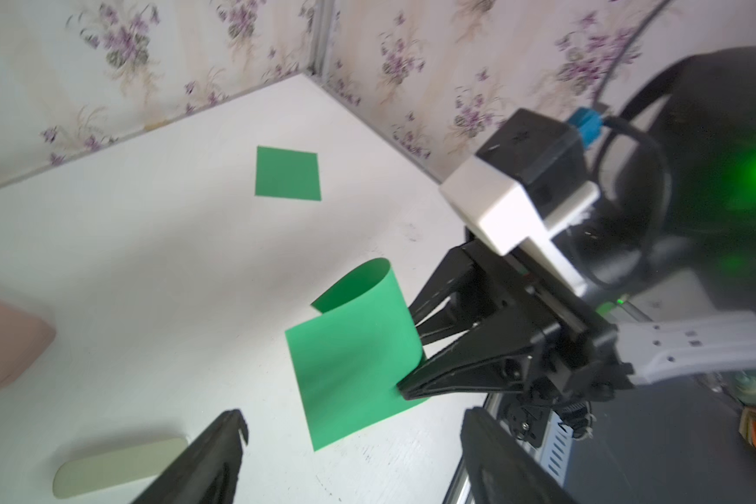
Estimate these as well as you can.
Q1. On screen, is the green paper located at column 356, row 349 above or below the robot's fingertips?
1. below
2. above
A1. 2.

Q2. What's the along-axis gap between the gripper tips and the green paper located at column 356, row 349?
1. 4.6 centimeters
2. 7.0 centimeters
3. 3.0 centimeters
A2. 1.

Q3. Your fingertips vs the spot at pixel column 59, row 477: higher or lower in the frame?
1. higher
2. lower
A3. 1.

